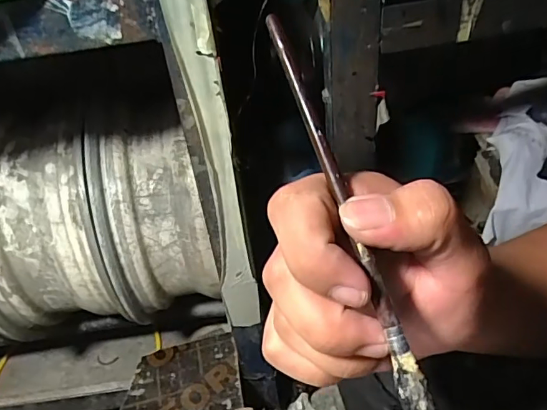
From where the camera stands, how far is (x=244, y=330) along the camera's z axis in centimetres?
66.5

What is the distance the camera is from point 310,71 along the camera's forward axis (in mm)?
1196

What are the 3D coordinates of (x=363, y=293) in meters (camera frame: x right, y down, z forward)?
(0.030, 0.030, 0.163)

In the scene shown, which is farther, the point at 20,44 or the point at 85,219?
the point at 85,219

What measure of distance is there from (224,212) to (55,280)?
1.019 ft

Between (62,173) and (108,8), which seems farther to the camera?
(62,173)

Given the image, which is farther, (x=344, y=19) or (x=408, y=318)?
(x=344, y=19)

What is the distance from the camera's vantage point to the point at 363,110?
1.701ft

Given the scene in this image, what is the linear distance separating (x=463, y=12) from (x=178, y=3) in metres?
0.270

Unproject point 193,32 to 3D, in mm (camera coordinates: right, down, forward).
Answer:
(-68, -146, 414)

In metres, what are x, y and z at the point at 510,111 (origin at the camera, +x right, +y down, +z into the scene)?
(0.384, -0.152, 0.789)

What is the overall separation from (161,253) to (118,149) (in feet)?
0.504

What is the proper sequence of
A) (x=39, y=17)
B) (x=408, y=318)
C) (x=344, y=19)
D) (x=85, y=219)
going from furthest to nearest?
(x=85, y=219)
(x=344, y=19)
(x=39, y=17)
(x=408, y=318)

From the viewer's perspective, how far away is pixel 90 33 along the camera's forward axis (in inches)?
16.15

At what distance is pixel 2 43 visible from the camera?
407mm

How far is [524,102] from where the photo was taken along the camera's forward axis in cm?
77.8

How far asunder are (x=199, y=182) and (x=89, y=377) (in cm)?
65.1

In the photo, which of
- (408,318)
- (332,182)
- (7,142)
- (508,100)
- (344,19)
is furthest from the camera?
(508,100)

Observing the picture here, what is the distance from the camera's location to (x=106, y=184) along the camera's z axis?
63.5cm

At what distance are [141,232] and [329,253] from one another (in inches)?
20.96

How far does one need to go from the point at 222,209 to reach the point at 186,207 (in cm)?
12.9

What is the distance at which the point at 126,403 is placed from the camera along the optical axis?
27.43 inches

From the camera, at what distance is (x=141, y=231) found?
2.152ft
